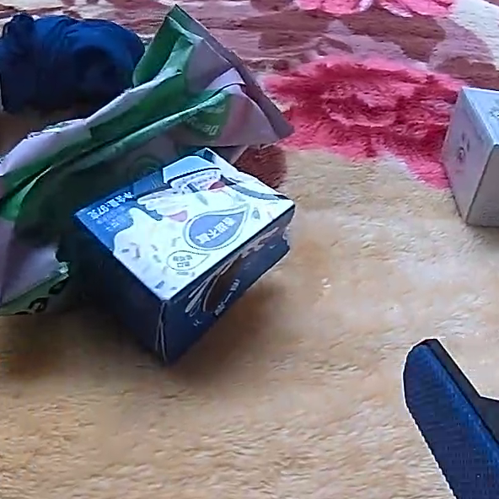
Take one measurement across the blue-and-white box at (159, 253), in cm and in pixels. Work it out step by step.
Actual size ≈ 7.5 cm
Opposite edges: (108, 304), (243, 172)
Apparent size = √((243 - 108)² + (304 - 172)²) = 189 px
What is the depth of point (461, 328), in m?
0.21
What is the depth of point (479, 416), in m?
0.08
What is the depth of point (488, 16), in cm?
50.6
